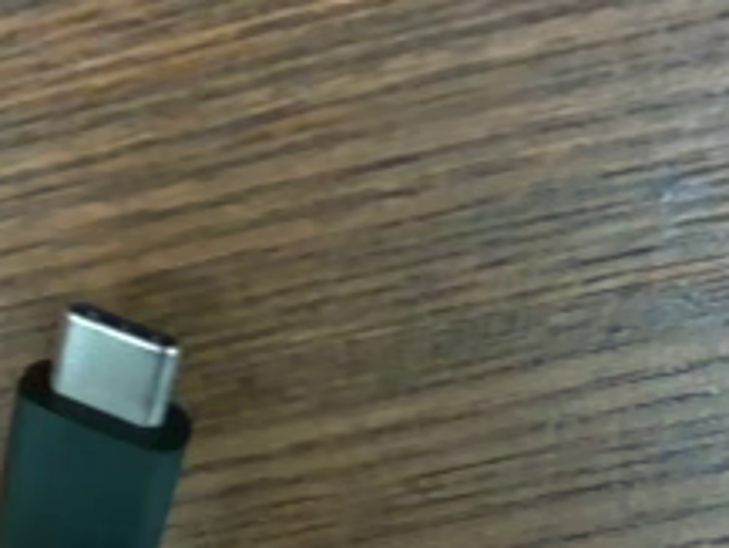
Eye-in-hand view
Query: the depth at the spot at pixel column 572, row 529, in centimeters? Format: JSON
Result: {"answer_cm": 9.1}
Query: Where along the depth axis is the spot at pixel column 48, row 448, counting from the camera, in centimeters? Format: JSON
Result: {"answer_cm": 7.5}
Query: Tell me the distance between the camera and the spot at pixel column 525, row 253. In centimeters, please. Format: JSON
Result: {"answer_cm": 8.0}
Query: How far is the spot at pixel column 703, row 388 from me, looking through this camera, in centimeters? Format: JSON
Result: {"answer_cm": 8.7}
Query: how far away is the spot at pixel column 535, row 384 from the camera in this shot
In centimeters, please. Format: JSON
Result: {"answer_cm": 8.4}
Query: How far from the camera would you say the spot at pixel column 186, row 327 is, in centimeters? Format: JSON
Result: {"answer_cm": 7.7}
